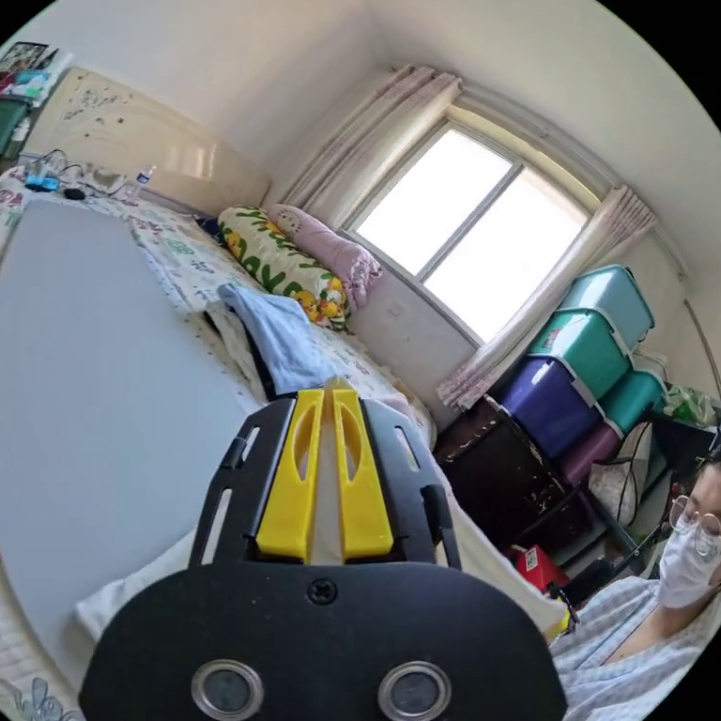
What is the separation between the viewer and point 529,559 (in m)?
0.744

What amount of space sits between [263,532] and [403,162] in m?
2.660

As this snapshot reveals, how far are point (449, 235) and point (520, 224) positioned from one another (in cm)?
61.4

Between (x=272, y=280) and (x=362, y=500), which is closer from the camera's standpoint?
(x=362, y=500)

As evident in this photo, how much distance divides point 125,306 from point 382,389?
3.950 ft

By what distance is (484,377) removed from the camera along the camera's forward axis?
1.550 meters

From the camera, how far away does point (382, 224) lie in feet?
7.006

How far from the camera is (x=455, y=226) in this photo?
1.934 metres

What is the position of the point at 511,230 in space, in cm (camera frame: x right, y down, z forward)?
(121.9, -104.9, 180.5)

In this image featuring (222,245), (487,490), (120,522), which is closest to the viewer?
(120,522)

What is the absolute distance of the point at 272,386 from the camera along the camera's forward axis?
0.587m

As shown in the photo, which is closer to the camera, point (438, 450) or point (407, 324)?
point (438, 450)

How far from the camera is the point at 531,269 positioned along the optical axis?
5.789 ft

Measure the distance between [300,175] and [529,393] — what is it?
2.332 meters

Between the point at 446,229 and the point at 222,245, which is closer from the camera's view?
the point at 222,245

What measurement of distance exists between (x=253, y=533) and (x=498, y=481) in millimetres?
1368

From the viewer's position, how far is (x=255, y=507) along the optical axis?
2.45 inches

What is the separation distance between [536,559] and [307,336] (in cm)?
121.4

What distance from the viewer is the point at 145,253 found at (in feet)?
2.305

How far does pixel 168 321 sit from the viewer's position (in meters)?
0.514

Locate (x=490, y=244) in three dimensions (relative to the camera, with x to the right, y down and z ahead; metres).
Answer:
(1.037, -0.922, 1.863)

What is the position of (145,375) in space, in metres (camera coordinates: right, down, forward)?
(-0.362, 0.018, 0.351)

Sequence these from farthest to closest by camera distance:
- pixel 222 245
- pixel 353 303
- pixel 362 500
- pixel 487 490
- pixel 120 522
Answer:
pixel 353 303 → pixel 222 245 → pixel 487 490 → pixel 120 522 → pixel 362 500
